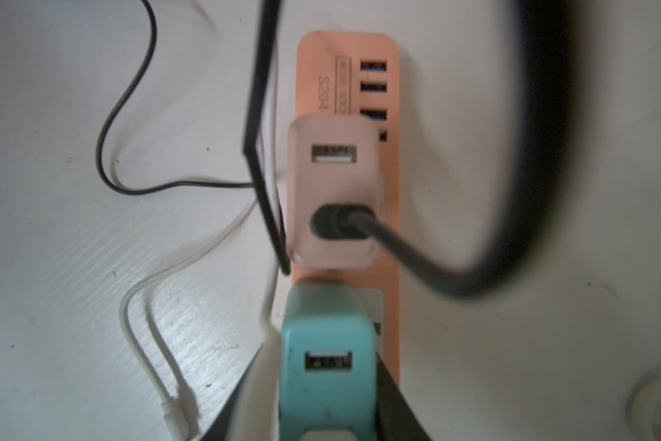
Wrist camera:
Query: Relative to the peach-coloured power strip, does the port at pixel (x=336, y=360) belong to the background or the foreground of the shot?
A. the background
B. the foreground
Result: B. the foreground
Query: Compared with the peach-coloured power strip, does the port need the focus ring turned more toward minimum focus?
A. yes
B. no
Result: A. yes
